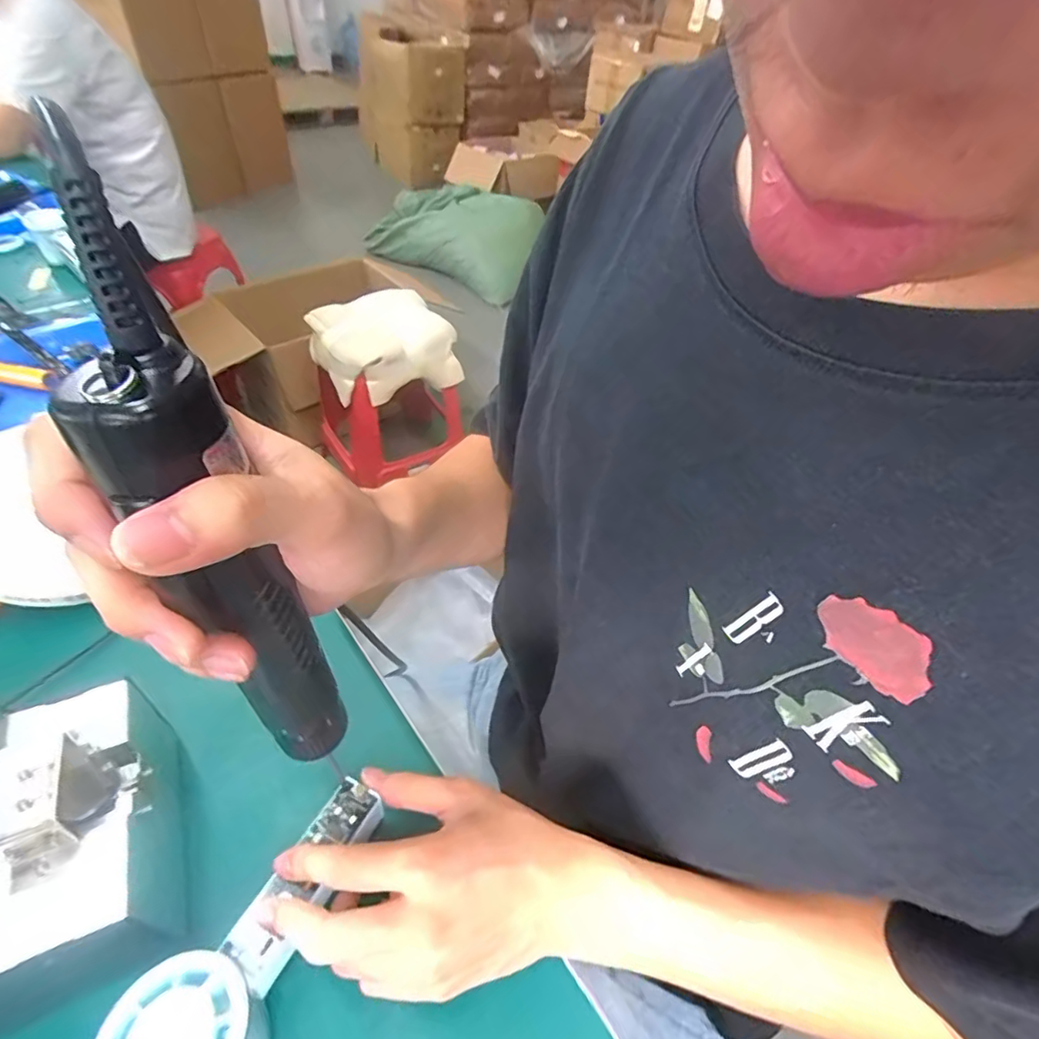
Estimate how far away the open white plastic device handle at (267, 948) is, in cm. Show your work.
Edges: (368, 788), (242, 975)
Actual size ≈ 12.0 cm
Size in the image = √((368 − 242)² + (975 − 788)²) = 225 px
Focal length ≈ 550 px
Distance = focal length × actual size / size in the image = 550 × 12.0 / 225 = 29.3 cm
